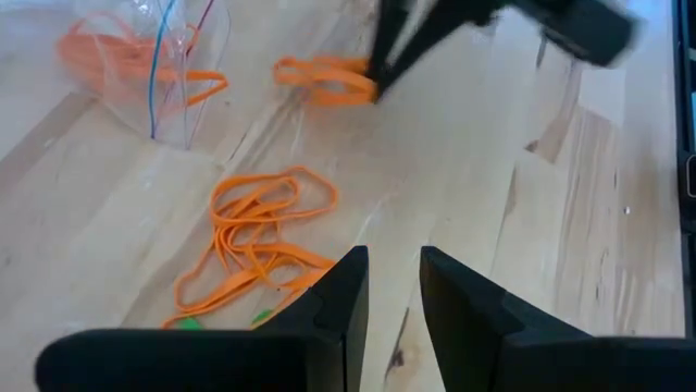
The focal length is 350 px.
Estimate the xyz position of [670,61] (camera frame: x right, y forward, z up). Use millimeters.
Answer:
(324, 354, 140)

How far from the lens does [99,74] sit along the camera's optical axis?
8.57 inches

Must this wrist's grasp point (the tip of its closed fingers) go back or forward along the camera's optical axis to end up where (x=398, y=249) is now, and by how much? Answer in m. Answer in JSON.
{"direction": "forward", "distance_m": 0.104}

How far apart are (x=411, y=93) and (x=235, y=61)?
0.422ft

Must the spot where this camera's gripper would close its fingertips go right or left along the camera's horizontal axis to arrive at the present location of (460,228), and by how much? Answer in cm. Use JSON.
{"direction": "right", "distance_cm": 6.1}

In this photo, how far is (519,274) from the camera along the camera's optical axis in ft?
0.732

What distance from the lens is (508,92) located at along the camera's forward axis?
0.944 ft

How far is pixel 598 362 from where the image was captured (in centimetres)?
3.6

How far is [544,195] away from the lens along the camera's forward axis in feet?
0.830

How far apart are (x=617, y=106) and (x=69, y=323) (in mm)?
422

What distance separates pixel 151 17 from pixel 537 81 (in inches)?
12.05

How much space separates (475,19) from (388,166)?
10.0cm

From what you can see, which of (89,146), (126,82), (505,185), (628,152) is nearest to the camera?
(89,146)

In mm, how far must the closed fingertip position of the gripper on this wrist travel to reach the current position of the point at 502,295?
45

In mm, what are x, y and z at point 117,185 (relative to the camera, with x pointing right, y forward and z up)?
(-129, 194, 8)

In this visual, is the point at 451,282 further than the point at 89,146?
No

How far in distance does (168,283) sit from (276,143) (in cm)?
10.2

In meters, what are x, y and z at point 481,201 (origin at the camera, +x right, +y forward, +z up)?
(0.088, 0.239, -0.002)

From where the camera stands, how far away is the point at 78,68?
21.6 cm

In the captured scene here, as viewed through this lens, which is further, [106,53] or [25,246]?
[106,53]

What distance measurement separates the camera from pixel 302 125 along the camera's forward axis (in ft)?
0.767

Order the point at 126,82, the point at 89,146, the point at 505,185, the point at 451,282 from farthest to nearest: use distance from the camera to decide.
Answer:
the point at 505,185 > the point at 126,82 > the point at 89,146 > the point at 451,282

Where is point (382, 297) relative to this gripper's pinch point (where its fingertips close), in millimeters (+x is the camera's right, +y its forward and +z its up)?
(7, 89, -36)

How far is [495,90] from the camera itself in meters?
0.285

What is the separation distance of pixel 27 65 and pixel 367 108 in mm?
210

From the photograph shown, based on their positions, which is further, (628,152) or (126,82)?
(628,152)

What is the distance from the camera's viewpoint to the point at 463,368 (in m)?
0.070
